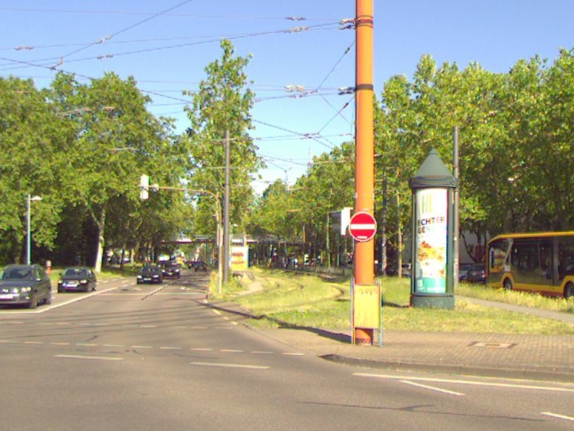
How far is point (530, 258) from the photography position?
42.3 m

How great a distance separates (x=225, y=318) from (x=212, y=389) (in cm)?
1234

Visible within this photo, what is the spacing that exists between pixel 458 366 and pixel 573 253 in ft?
81.9

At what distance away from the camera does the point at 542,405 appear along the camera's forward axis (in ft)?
29.9

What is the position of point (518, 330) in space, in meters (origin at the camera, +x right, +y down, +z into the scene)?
(5.36, 2.57, 18.06)

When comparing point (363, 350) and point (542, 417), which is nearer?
point (542, 417)

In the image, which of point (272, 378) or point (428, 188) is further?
point (428, 188)

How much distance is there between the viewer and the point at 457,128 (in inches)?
1786

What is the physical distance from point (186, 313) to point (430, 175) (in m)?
9.32

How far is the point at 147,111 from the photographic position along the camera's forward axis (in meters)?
76.5

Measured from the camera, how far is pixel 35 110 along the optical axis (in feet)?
249

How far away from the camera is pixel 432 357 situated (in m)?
12.9

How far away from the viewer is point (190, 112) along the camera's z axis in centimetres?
4491

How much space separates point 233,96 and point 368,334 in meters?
29.0

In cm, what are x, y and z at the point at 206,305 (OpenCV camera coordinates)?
(-296, 315, 2830)

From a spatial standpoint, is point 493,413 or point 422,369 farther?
point 422,369

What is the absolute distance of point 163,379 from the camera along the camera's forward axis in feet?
34.2

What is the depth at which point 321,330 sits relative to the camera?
1839 centimetres

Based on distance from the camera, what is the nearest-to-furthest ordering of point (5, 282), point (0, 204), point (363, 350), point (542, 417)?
point (542, 417) < point (363, 350) < point (5, 282) < point (0, 204)

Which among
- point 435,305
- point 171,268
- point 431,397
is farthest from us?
point 171,268

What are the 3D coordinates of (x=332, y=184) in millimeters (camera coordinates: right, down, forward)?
(4285, -2833, 74269)

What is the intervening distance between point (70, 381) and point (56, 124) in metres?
69.5

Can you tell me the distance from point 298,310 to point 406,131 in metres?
23.7
